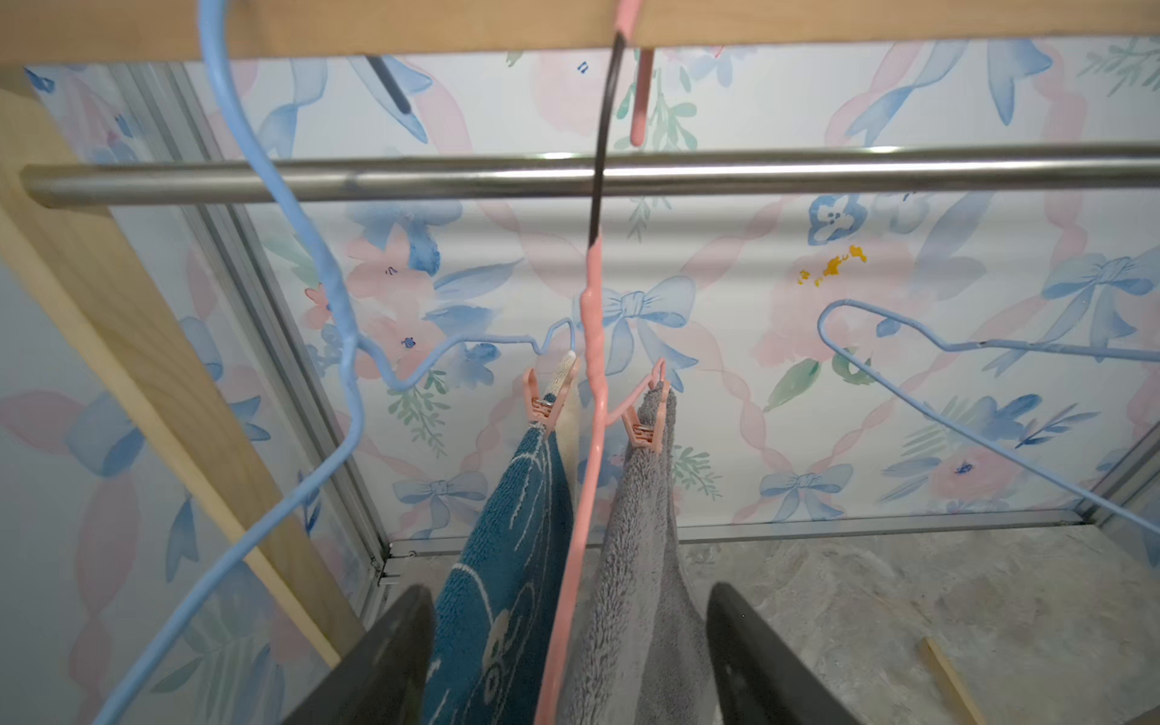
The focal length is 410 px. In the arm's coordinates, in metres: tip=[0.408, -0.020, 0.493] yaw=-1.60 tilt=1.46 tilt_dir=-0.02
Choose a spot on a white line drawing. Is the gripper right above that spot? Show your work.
White line drawing: pixel (497, 634)
Going straight down, the gripper lands: below the image
Error right in the image: about -0.043 m
Error up in the image: about 0.060 m
Image right, in the arm's axes = (cos(yaw), sin(yaw)) = (cos(-1.60), sin(-1.60)) = (-0.029, -1.000)
Image up, in the arm's axes = (-sin(yaw), cos(yaw)) = (1.000, -0.029)
Move = error right * image right + error up * image up = -0.043 * (-0.029, -1.000) + 0.060 * (1.000, -0.029) = (0.061, 0.041) m
Goal = tip + move = (0.408, -0.020) + (0.061, 0.041) = (0.469, 0.021) m
Distance to move = sqrt(0.061^2 + 0.041^2) = 0.073 m
Lined up (within 0.02 m)? 0.073 >= 0.02, so no
